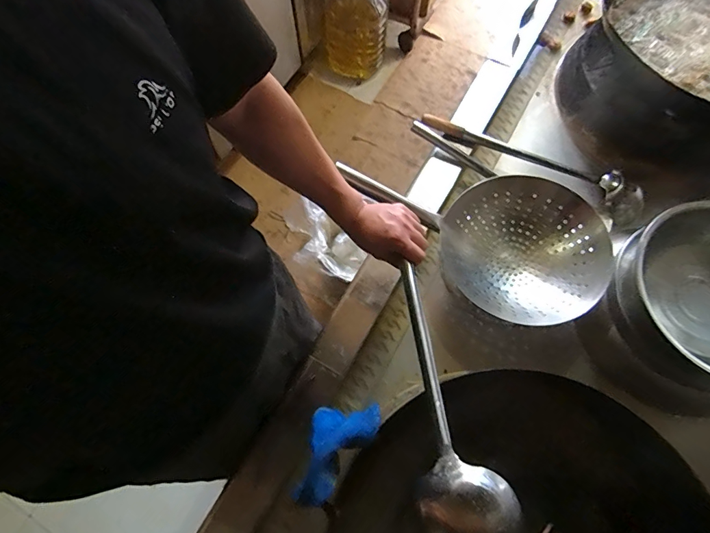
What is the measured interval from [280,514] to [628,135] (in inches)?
38.97

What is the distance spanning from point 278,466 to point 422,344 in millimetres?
334

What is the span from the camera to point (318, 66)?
205.4 cm

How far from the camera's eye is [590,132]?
919mm

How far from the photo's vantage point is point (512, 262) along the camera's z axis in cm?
84.4

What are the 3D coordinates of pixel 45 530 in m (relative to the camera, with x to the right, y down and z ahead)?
(-1.020, 0.871, 1.335)

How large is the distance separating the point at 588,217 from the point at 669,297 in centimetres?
20.1

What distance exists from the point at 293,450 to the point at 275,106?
0.534m

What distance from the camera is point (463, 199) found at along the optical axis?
0.856 m

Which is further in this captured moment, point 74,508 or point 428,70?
point 428,70

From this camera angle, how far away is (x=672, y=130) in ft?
2.651

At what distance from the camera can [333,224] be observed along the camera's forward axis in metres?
1.385

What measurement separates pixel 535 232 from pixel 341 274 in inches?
24.53

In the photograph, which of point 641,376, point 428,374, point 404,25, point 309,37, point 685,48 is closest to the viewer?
point 428,374

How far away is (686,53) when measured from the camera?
842mm

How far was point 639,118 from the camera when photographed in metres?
0.843

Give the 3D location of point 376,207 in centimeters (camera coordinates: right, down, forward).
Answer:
(3.5, -9.3, 64.9)

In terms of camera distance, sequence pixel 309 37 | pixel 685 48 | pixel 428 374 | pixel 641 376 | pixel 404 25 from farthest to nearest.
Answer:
1. pixel 404 25
2. pixel 309 37
3. pixel 685 48
4. pixel 641 376
5. pixel 428 374

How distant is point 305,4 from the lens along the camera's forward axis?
5.833 feet

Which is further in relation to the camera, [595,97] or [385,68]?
[385,68]

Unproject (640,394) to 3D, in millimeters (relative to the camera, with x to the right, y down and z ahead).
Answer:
(524, 234, 754)

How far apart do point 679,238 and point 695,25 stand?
48.7 cm

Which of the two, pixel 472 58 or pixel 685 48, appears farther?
pixel 472 58
